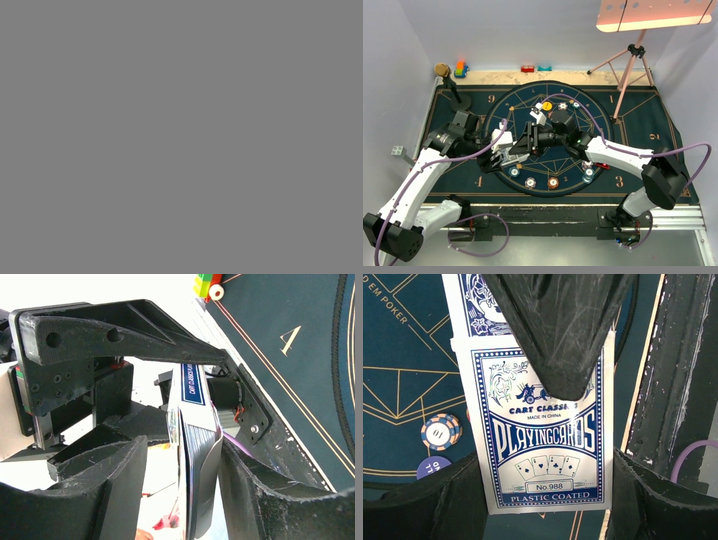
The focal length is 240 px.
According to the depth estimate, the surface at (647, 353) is 308 millimeters from the camera.
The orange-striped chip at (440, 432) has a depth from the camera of 299 millimeters.
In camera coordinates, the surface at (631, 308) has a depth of 305 millimeters.
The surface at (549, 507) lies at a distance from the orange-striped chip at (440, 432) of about 226 millimeters.
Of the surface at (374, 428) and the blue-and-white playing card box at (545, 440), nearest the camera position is the blue-and-white playing card box at (545, 440).
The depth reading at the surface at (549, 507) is 110 millimeters.
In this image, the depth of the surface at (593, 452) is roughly 103 millimeters.
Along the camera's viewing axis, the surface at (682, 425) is 310 millimeters out.
